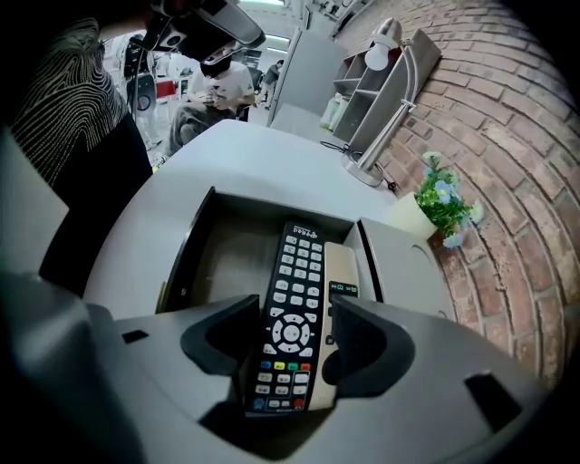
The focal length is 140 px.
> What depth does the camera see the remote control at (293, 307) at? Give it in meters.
0.106 m from the camera.
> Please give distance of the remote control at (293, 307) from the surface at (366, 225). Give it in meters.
Around 0.130 m.
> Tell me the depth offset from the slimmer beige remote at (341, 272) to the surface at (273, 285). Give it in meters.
Something like -0.025 m.
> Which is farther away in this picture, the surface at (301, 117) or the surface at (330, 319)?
It's the surface at (301, 117).
